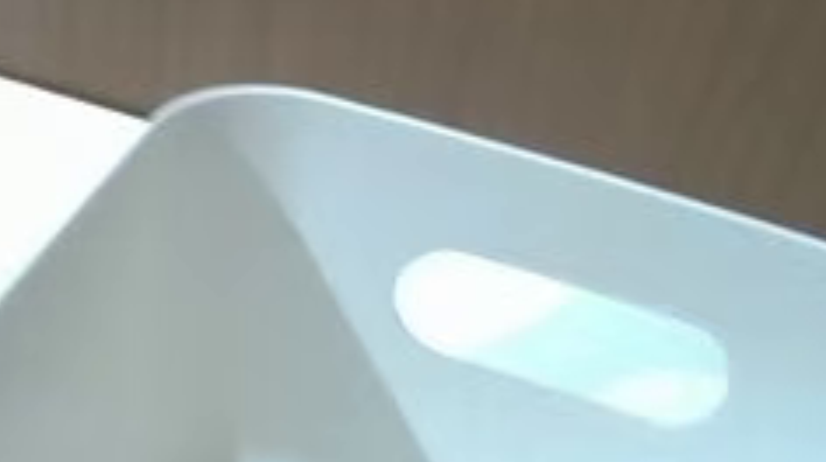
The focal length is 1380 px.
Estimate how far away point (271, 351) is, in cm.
34.1
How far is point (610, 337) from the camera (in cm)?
31.4
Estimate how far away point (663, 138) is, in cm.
45.7
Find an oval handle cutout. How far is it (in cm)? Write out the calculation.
Pixel: (495, 316)
Edges: (395, 283), (724, 391)
Apparent span = √((724 - 395)² + (391 - 283)²) = 346 px
Actual span ≈ 7.9 cm
Depth = focal length · actual span / apparent span = 1380 · 7.9 / 346 = 31.5 cm
